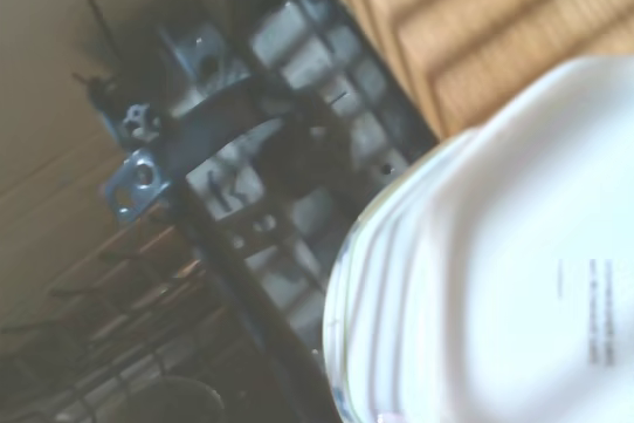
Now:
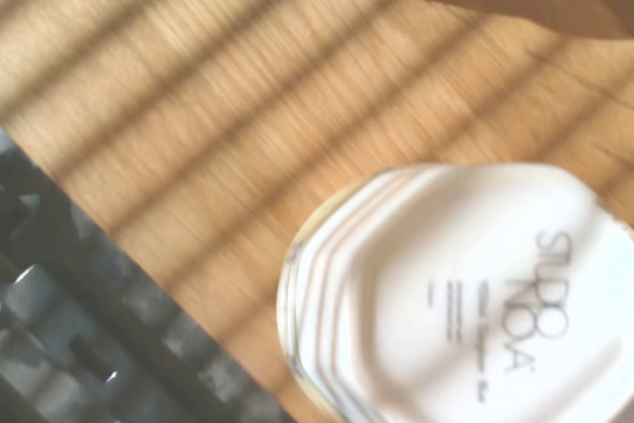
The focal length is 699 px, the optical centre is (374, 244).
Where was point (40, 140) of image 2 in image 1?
[414, 47]
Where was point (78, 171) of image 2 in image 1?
[441, 75]
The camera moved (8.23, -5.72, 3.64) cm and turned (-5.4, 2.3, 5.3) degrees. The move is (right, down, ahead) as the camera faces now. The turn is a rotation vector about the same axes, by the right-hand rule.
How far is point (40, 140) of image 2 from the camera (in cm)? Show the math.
Same point in image 1: (414, 47)
Lens distortion: small
Without the rotation = (414, 47) rotated by (5.4, -2.3, -5.3) degrees = (365, -28)
Disparity in x = 365 - 40 = 325 px
Pixels from centre = 365 - 374 = -9 px
Depth = (focal length * move right - pixels from centre * move ahead) / disparity = (699 * 8.23 - (-9) * 3.64) / 325 = (5752.77 - (-32.76)) / 325 = 5785.53 / 325 = 17.8 cm
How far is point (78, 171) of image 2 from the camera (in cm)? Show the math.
Same point in image 1: (441, 75)
Lens distortion: small
Without the rotation = (441, 75) rotated by (5.4, -2.3, -5.3) degrees = (395, 0)
Disparity in x = 395 - 78 = 317 px
Pixels from centre = 395 - 374 = 21 px
Depth = (focal length * move right - pixels from centre * move ahead) / disparity = (699 * 8.23 - 21 * 3.64) / 317 = (5752.77 - 76.44) / 317 = 5676.33 / 317 = 17.9 cm
